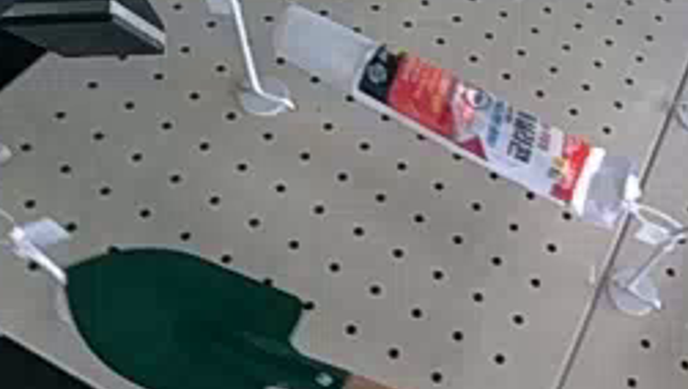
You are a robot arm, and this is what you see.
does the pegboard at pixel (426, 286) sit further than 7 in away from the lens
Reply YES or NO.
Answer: YES
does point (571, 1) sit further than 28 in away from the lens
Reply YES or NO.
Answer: NO
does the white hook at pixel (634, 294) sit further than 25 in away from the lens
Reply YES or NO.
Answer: NO
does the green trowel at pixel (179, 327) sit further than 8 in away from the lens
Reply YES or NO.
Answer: YES
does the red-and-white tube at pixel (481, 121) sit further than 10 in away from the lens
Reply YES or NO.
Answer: YES
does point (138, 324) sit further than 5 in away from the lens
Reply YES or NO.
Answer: YES
